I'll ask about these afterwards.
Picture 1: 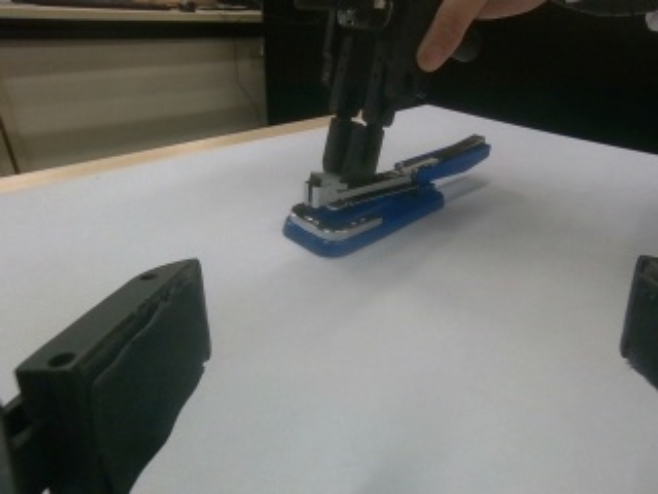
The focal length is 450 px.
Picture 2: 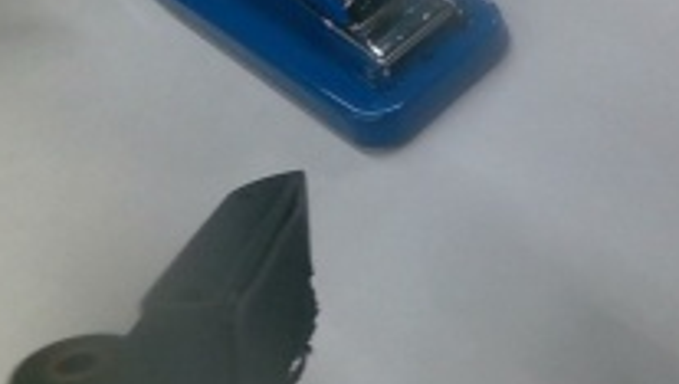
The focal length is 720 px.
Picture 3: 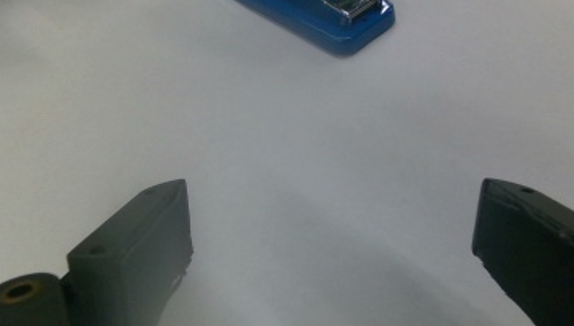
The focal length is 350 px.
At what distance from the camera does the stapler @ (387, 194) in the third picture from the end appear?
12.9 inches

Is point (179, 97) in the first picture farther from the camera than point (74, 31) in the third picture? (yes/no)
Yes

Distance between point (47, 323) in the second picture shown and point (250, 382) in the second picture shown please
4.3 inches

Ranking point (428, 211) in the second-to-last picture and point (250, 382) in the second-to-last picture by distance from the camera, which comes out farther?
Point (428, 211) in the second-to-last picture

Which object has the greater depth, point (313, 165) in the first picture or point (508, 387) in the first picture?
Point (313, 165) in the first picture

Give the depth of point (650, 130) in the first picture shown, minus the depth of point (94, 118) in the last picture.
19.2 inches

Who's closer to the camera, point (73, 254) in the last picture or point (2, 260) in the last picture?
Point (73, 254) in the last picture

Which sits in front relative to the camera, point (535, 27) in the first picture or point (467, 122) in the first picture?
Point (467, 122) in the first picture

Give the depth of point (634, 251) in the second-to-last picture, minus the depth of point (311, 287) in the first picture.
-5.0 inches

